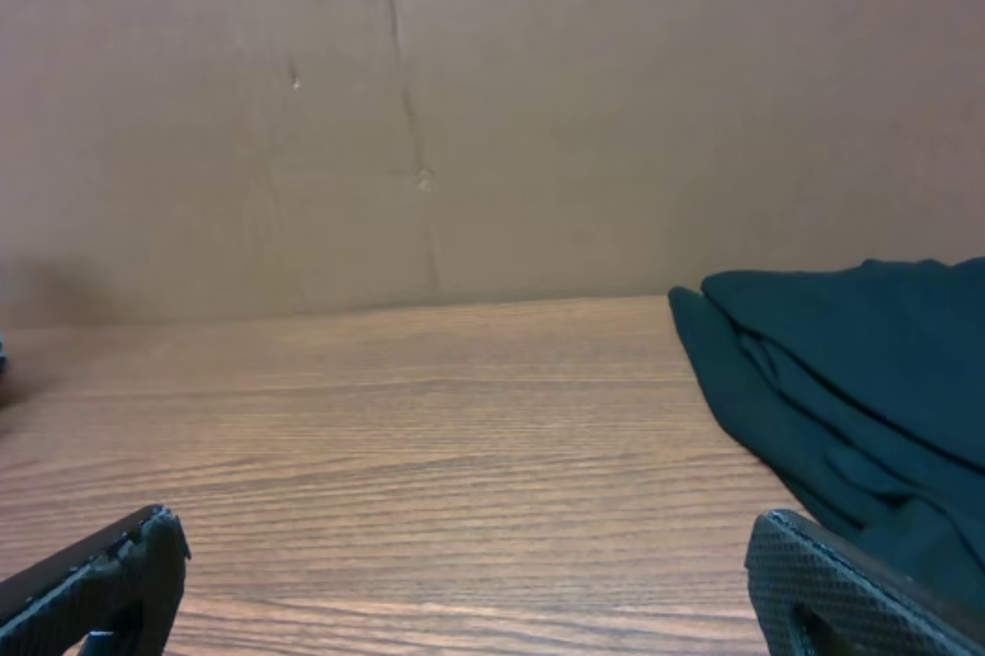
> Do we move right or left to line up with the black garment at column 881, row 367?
right
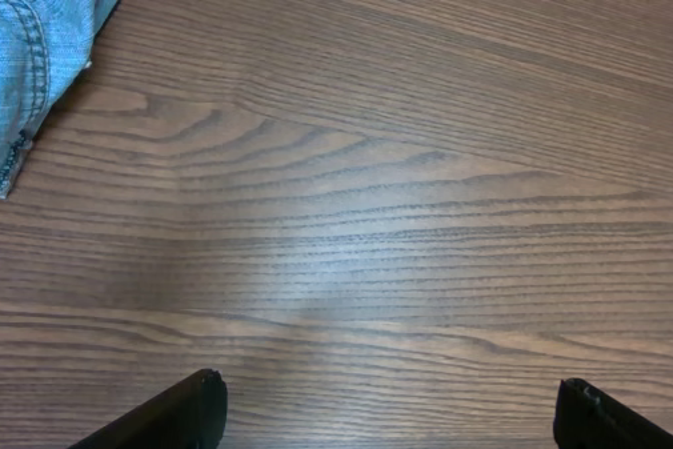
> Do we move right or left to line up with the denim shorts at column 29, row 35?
left
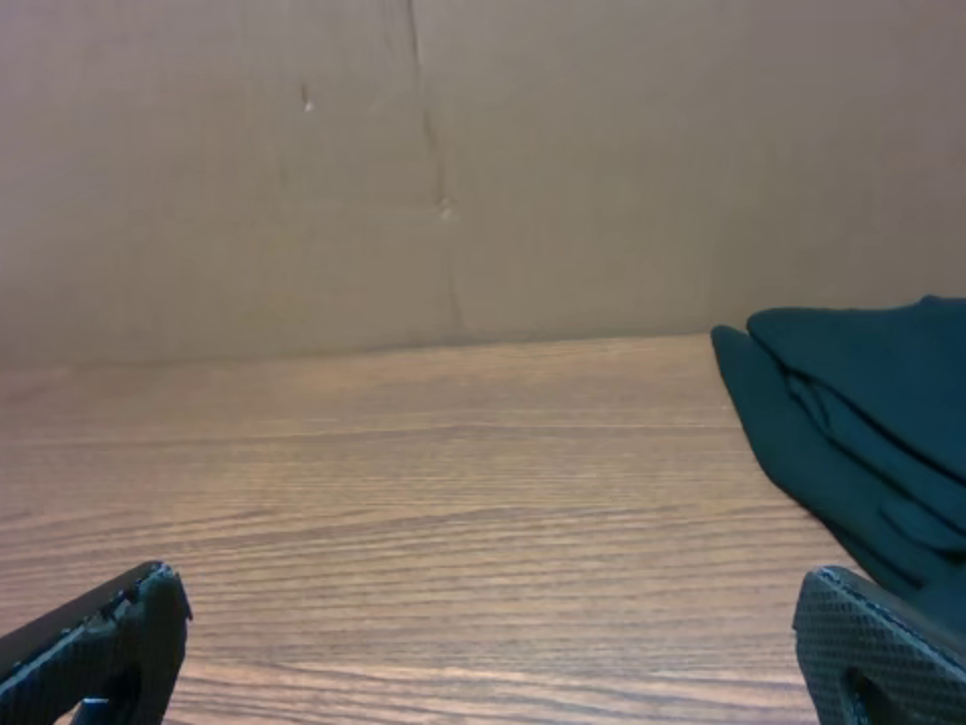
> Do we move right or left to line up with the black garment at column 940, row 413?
right
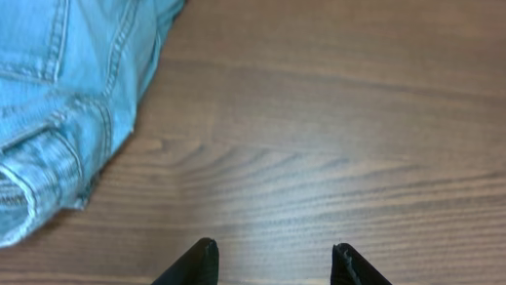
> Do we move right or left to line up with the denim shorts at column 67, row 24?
left
